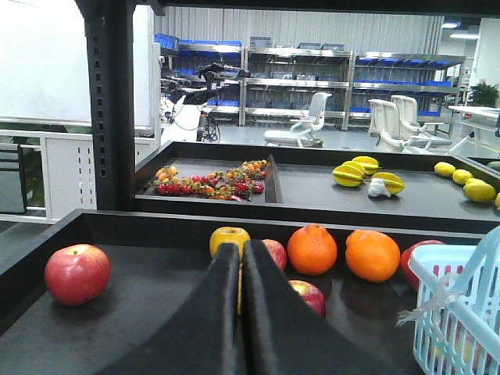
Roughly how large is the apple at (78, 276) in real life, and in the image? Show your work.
True span ~ 9.0 cm
Opposite edges: (69, 246), (87, 301)
Span in the image = sqrt((87 - 69)**2 + (301 - 246)**2) = 58 px
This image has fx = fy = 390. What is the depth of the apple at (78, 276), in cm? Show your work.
Depth = focal length * true span / span in the image = 390 * 9.0 / 58 = 60.5 cm
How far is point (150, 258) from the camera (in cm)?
75.9
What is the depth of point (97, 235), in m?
0.81
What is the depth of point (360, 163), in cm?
143.9
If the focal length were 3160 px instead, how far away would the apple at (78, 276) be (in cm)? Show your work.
Depth = focal length * true span / span in the image = 3160 * 9.0 / 58 = 490.3 cm
